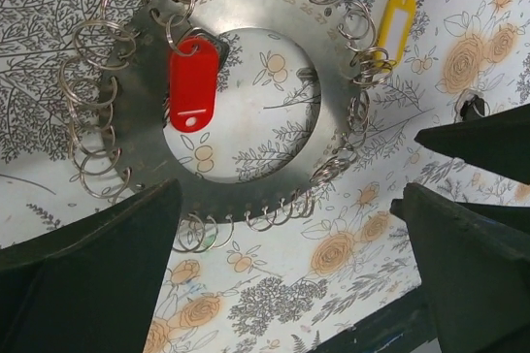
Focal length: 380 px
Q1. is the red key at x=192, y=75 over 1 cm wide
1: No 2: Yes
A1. 2

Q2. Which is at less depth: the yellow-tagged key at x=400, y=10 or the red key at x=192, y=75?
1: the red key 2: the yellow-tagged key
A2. 1

